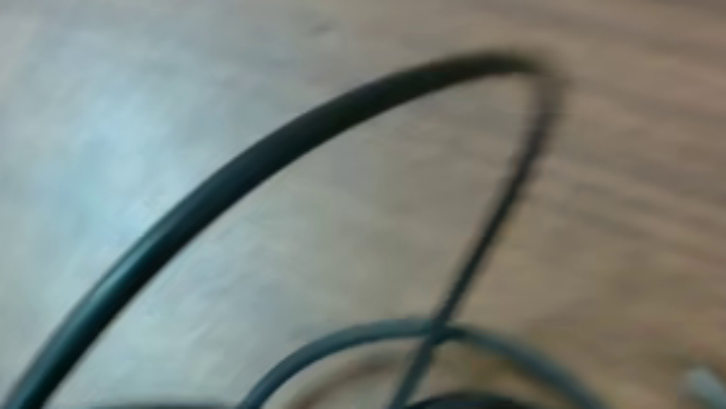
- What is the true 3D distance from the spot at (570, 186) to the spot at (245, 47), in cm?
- 8.9 centimetres
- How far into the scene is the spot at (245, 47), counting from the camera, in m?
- 0.225 metres
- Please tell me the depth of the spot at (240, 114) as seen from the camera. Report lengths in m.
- 0.217 metres
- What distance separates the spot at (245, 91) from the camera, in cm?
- 22.0 centimetres
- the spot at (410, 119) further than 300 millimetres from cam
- no
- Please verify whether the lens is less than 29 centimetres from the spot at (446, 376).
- yes
